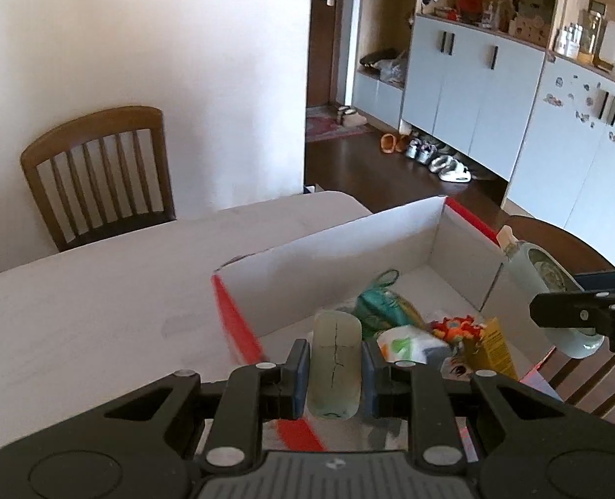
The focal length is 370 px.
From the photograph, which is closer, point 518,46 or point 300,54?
point 300,54

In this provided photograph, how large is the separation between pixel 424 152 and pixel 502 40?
95.1cm

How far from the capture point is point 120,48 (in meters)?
0.861

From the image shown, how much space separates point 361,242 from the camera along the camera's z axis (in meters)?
0.384

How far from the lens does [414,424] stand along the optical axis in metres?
0.069

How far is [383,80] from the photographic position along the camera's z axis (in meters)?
2.537

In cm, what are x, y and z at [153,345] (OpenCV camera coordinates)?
(-17.1, 10.4, 37.4)

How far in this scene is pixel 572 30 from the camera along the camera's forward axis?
4.132 feet

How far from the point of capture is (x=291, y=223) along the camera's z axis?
1.787 ft

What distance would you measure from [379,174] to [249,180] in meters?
1.141

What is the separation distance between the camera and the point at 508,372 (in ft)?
1.010

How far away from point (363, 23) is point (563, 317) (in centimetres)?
306.0

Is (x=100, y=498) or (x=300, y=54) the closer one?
(x=100, y=498)

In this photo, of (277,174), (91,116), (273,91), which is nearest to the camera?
(91,116)

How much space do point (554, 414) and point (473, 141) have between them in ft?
7.477

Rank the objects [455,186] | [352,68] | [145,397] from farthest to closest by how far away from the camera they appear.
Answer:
[352,68] > [455,186] > [145,397]

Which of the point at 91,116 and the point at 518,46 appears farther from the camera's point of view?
the point at 518,46

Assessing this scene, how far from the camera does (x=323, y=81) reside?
2972 millimetres

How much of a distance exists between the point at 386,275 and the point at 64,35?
105.8cm

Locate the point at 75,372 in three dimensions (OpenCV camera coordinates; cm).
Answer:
(-26.1, 13.3, 33.6)

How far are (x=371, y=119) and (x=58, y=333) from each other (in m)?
2.833

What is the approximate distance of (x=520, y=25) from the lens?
157.1cm

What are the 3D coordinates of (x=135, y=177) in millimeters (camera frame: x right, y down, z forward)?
(-546, -228, 1067)
